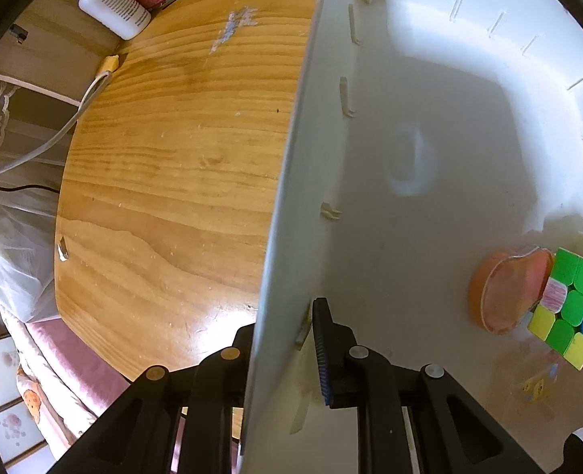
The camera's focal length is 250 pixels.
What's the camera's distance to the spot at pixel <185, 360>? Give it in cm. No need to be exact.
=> 16
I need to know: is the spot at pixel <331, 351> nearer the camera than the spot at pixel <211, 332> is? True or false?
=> True.
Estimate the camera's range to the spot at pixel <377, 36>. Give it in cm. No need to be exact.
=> 12
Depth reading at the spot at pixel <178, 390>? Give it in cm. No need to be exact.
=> 6
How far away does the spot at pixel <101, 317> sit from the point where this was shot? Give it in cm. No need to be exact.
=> 17
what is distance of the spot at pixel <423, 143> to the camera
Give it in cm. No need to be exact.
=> 12
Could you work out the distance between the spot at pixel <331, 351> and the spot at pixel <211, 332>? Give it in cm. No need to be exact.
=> 10
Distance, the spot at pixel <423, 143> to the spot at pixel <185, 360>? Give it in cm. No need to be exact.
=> 21
